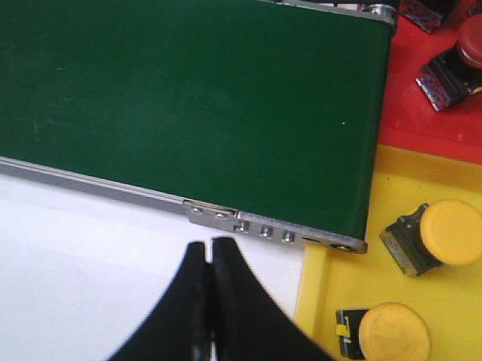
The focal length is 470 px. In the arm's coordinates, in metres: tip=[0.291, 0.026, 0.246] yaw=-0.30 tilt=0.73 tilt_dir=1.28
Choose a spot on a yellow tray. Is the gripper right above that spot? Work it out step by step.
Yellow tray: at (466, 312)
Spot straight below the gripper: (222, 309)
Error right in the picture ≈ 0.168 m
Error up in the picture ≈ -0.001 m
Picture right, in the arm's axes = (cos(yaw), sin(yaw)) = (cos(-0.30), sin(-0.30)) = (0.955, -0.296)
Picture up, in the arm's axes = (-sin(yaw), cos(yaw)) = (0.296, 0.955)
Move = error right · picture right + error up · picture up = 0.168 · (0.955, -0.296) + (-0.001) · (0.296, 0.955) = (0.160, -0.051) m
Target = tip + move = (0.291, 0.026) + (0.160, -0.051) = (0.451, -0.025) m
Length of the move = √(0.160² + (-0.051)²) = 0.168 m
Lined up (within 0.02 m)? 0.168 ≥ 0.02, so no
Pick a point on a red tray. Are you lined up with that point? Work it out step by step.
Red tray: at (399, 56)
Spot straight below the gripper: (222, 309)
Error right in the picture ≈ 0.150 m
Error up in the picture ≈ 0.197 m
Picture right, in the arm's axes = (cos(yaw), sin(yaw)) = (cos(-0.30), sin(-0.30)) = (0.955, -0.296)
Picture up, in the arm's axes = (-sin(yaw), cos(yaw)) = (0.296, 0.955)
Move = error right · picture right + error up · picture up = 0.150 · (0.955, -0.296) + 0.197 · (0.296, 0.955) = (0.202, 0.144) m
Target = tip + move = (0.291, 0.026) + (0.202, 0.144) = (0.493, 0.170) m
Length of the move = √(0.202² + 0.144²) = 0.248 m
Lined up (within 0.02 m)? 0.248 ≥ 0.02, so no
